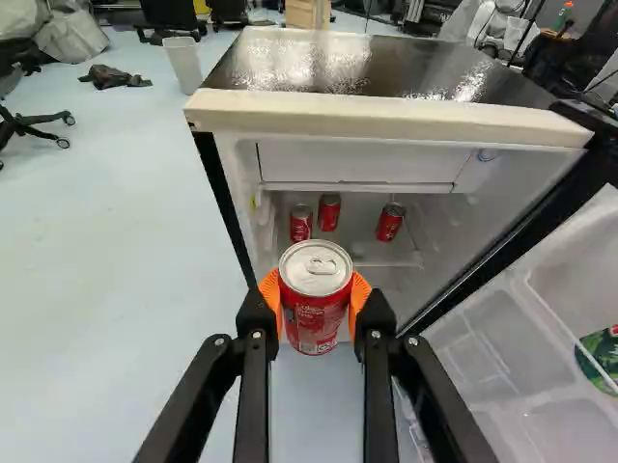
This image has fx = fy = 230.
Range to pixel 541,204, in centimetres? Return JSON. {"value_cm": 31.4}
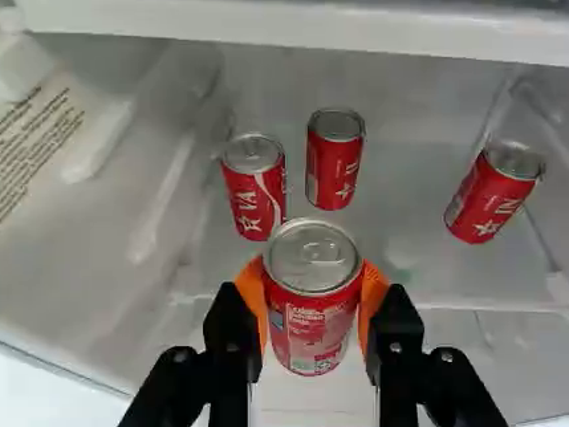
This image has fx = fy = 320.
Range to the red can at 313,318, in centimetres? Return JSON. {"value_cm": 16.4}
